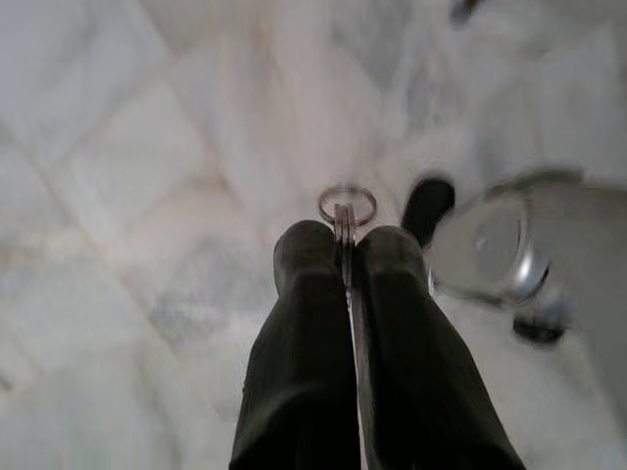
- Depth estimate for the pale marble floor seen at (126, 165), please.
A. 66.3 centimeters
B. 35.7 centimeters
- A.
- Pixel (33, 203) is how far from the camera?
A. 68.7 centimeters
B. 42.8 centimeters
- A.
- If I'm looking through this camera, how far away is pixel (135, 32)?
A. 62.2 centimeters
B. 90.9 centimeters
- A.
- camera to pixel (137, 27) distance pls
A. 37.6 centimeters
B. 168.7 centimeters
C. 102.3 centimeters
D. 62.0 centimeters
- D.
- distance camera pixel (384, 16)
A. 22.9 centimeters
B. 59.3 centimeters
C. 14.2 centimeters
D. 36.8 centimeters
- B.
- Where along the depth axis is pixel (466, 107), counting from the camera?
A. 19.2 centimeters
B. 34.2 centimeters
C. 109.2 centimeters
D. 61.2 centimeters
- D.
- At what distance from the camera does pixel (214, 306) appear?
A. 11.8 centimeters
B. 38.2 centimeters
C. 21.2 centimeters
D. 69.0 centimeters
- D.
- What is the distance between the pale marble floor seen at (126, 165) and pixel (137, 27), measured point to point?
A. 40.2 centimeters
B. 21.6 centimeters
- B.
